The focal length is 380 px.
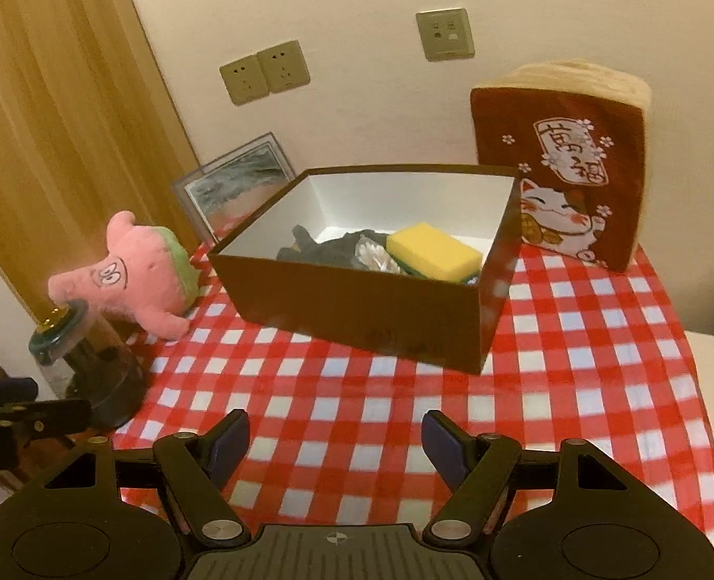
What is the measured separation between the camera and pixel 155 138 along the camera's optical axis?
67.2cm

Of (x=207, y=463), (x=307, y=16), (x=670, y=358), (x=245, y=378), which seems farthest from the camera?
(x=307, y=16)

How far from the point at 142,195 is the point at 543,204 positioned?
675 mm

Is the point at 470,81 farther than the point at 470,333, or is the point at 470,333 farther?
the point at 470,81

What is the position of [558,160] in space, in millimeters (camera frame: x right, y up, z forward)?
(247, 162, 416)

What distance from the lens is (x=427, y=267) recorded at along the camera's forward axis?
0.47 meters

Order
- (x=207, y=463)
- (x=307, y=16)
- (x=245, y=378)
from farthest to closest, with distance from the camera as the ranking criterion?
(x=307, y=16)
(x=245, y=378)
(x=207, y=463)

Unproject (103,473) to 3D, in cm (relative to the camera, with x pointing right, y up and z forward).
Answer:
(-5.2, -3.7, 6.2)

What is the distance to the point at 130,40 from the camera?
0.57 meters

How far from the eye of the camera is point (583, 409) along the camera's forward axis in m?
0.32

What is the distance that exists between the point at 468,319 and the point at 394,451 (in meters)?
0.14

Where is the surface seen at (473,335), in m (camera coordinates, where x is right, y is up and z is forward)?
(0.108, -0.040, 0.347)

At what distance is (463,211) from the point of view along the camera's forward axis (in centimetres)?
54.6

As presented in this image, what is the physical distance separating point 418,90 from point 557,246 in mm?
365

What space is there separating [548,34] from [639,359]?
530 millimetres

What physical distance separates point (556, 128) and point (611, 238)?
0.497ft

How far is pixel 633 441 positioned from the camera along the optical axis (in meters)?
0.27

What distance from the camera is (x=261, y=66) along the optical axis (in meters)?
0.65

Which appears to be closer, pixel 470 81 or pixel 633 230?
pixel 633 230

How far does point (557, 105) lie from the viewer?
0.37 m

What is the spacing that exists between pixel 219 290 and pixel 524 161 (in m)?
0.51

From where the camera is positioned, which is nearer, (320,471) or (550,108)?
(320,471)

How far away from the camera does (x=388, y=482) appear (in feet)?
1.04
